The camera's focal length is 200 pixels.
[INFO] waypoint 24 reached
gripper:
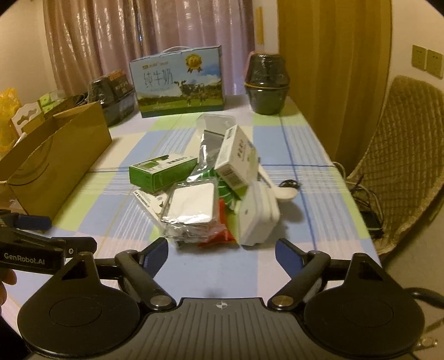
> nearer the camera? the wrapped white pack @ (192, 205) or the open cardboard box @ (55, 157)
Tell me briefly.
That would be the wrapped white pack.
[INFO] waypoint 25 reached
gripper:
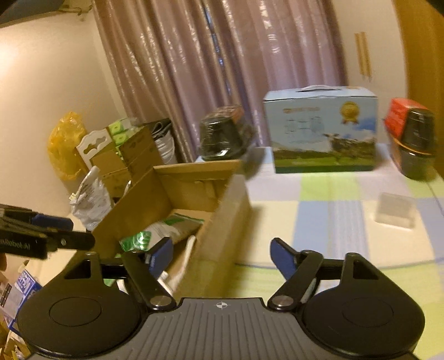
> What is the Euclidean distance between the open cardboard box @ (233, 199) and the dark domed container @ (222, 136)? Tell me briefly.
Approximately 0.202 meters.
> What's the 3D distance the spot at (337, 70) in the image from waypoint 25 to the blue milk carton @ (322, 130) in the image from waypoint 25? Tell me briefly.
Estimated: 0.999 meters.
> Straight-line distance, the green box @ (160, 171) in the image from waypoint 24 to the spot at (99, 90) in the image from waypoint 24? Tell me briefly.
Around 0.463 meters, point to point.
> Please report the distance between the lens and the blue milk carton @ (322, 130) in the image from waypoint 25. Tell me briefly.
Depth: 0.421 meters.
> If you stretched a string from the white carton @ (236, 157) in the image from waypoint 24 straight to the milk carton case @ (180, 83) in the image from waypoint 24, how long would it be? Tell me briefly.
Estimated: 0.386 meters.
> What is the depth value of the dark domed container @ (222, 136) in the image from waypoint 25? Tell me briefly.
The camera is 0.475 meters from the dark domed container @ (222, 136) in the image from waypoint 25.
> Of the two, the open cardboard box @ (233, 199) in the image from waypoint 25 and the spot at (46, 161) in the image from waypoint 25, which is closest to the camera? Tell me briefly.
Should be the open cardboard box @ (233, 199) in the image from waypoint 25.
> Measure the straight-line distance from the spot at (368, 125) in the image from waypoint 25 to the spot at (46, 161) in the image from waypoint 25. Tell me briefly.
About 1.773 meters apart.
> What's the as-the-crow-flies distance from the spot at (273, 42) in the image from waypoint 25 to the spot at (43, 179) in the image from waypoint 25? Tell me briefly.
Estimated: 1.845 meters.
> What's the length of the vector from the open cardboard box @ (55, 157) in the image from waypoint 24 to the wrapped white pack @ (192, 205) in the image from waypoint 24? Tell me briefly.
My estimate is 0.316 meters.
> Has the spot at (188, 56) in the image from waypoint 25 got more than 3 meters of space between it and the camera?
no
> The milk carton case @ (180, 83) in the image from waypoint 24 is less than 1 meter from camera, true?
yes
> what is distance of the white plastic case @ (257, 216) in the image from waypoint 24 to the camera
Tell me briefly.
It's 0.220 meters away.
